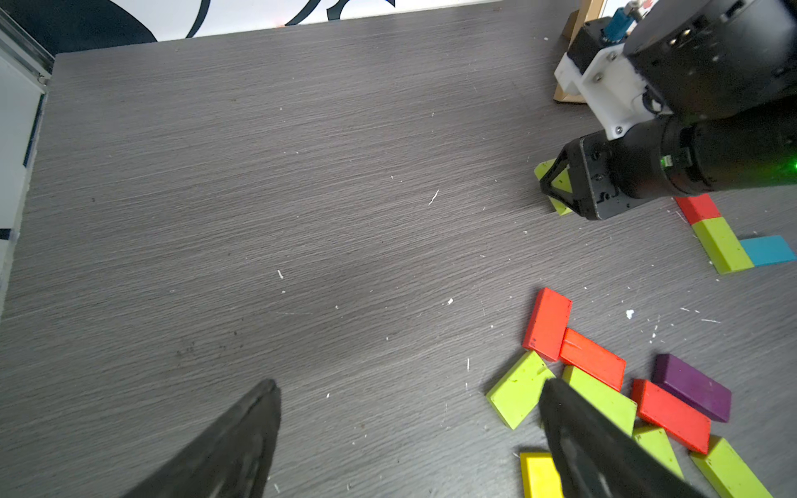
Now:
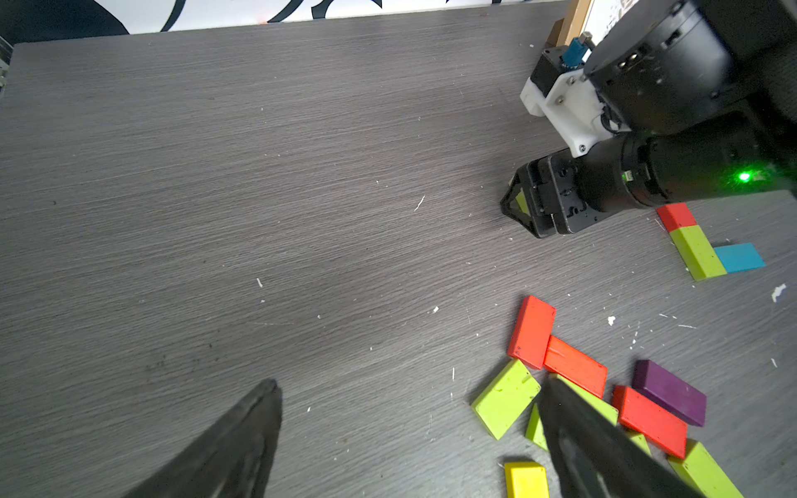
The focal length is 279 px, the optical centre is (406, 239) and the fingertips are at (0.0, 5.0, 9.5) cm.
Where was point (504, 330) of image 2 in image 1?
[519, 322]
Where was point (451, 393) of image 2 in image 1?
[465, 383]
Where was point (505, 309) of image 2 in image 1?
[520, 301]
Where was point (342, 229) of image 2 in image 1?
[358, 223]
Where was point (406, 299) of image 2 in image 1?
[421, 290]
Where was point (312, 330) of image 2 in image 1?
[330, 320]
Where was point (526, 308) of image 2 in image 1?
[541, 301]
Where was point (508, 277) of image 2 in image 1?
[523, 270]
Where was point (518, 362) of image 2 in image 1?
[533, 354]
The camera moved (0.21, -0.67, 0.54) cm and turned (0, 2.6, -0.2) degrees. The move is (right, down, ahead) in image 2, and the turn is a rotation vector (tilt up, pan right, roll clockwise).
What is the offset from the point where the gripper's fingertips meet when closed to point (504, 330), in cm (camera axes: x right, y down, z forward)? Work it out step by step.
Same point in image 1: (519, 322)
Lens distortion: small
With the camera's turn undone = (519, 322) rotated by (0, -2.6, 0.2) degrees = (504, 321)
Shift in y = 321 - 330 = -9 px, too small to triangulate
Depth by eye ~ 28.1 cm
Right of the camera ~ 9.9 cm
Down from the camera ~ 8.6 cm
Offset = (right, down, depth) - fingertips = (9.9, 8.6, 28.1) - (0.0, 5.0, 9.5) = (9.9, 3.6, 18.6) cm
If I closed now, would that point be between the fingertips? no
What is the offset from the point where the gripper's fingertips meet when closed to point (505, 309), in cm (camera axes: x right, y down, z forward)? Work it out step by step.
Same point in image 1: (520, 301)
Lens distortion: small
With the camera's turn undone = (520, 301) rotated by (0, -2.6, 0.2) degrees = (505, 300)
Shift in y = 300 - 309 = -9 px, too small to triangulate
Depth by eye ~ 28.9 cm
Right of the camera ~ 10.3 cm
Down from the camera ~ 6.8 cm
Offset = (right, down, depth) - fingertips = (10.3, 6.8, 28.9) - (0.0, 5.0, 9.5) = (10.3, 1.8, 19.4) cm
If I closed now, would that point be between the fingertips? no
